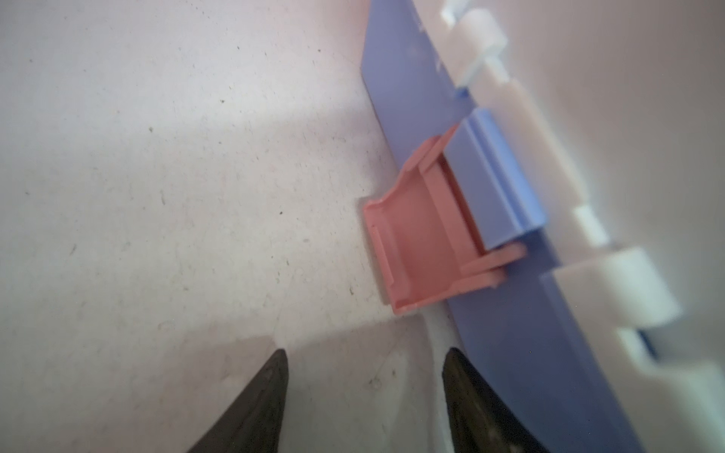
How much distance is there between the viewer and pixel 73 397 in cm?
8.4

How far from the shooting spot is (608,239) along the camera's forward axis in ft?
0.16

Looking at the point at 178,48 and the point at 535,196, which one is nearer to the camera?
the point at 535,196

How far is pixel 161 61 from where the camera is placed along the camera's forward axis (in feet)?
0.45

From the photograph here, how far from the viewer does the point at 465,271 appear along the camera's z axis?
0.08 m

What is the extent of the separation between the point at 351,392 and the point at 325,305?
0.03 meters

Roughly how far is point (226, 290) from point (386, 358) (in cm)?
7.1

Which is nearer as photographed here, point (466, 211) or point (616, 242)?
point (616, 242)

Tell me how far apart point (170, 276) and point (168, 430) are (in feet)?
0.16

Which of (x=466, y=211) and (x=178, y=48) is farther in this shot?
(x=178, y=48)

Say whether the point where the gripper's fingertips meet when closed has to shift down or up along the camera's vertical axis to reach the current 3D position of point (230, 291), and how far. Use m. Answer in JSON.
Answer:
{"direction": "up", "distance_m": 0.024}

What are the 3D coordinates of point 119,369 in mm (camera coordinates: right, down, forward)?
(-87, 48, 89)

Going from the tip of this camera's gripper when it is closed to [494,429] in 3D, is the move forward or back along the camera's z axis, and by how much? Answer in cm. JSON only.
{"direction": "back", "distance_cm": 3.3}

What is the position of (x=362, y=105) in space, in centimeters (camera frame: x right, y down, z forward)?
(-0.2, -6.7, 15.4)

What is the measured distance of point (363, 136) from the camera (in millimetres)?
146

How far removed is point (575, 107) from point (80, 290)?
161 millimetres

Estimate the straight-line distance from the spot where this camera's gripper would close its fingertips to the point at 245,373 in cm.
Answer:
4.5

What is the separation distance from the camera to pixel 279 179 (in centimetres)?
12.6

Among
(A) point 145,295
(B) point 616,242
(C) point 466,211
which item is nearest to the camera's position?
(B) point 616,242

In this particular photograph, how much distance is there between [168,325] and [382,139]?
0.423 feet

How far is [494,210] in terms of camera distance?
6.2cm

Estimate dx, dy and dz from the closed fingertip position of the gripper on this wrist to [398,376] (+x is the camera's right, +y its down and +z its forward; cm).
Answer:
(1.4, 0.9, 1.1)

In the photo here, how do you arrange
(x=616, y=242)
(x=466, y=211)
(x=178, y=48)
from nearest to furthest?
(x=616, y=242) < (x=466, y=211) < (x=178, y=48)

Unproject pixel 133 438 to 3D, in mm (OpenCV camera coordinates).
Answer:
(-77, 66, 83)

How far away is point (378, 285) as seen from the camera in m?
0.12

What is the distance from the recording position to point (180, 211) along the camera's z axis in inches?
4.38

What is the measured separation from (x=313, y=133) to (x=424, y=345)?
115mm
